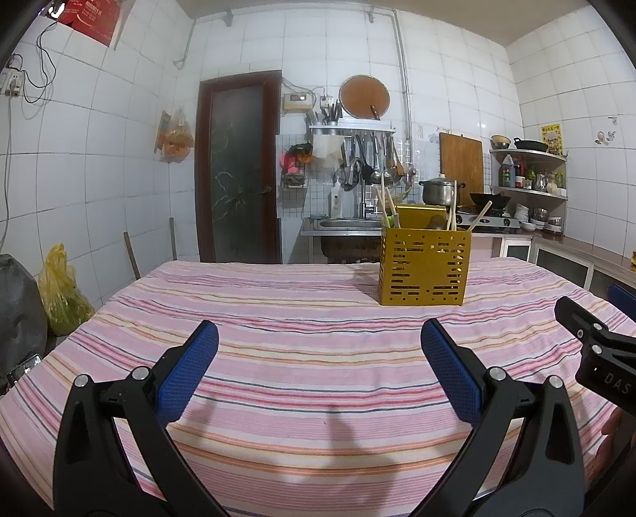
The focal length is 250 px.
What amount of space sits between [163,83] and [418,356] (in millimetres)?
2166

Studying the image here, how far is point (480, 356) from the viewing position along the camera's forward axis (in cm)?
23.1

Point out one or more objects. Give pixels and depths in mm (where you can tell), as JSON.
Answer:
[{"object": "striped tablecloth", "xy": [302, 310], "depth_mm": 374}, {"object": "yellow perforated utensil holder", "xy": [424, 269], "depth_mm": 374}, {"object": "sink", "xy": [346, 225]}]

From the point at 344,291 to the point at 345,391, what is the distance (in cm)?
24.6

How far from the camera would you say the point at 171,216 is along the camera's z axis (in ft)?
5.528

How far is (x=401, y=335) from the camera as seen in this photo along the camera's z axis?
0.980 feet

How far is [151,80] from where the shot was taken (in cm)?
110.3

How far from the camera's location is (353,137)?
1527mm

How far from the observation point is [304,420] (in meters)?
0.175

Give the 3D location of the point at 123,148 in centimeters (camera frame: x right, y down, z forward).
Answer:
(-116.5, -62.6, 102.6)

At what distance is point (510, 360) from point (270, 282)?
1.425ft

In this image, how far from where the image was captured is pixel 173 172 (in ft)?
5.274

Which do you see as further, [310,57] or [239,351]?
[310,57]

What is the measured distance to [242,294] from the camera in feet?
1.395

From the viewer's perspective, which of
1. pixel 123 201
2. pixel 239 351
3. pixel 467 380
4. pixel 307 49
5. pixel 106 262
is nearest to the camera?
pixel 467 380

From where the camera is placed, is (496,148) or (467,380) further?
(496,148)

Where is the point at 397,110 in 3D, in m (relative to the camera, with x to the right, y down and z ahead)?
(0.592, -1.059, 1.535)

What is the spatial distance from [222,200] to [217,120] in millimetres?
634
